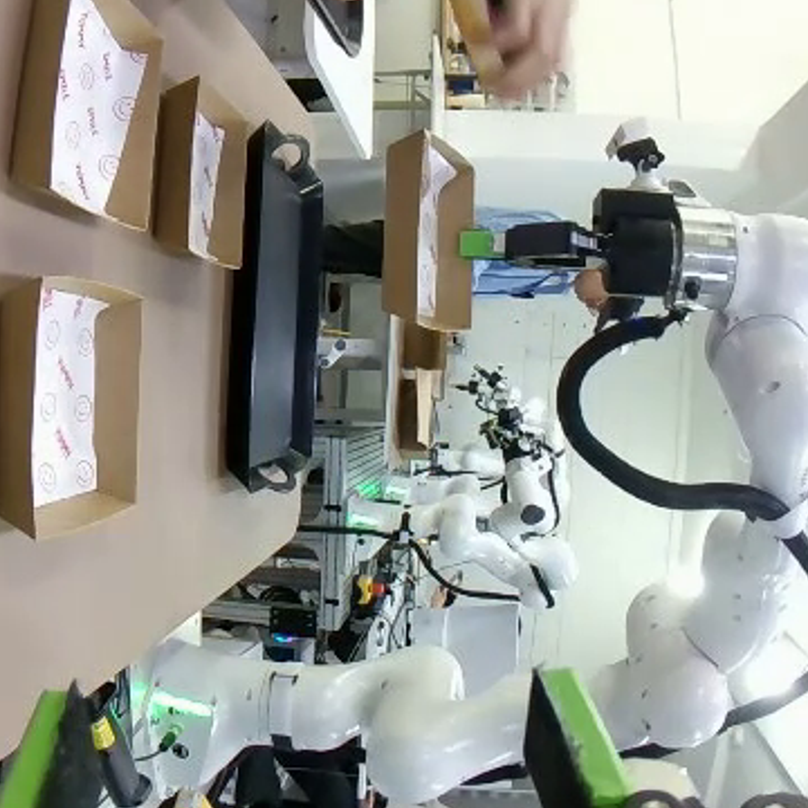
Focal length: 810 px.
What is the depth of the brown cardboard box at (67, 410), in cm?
50.3
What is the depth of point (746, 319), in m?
0.61
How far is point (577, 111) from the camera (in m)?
4.28
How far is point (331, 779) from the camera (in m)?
2.78
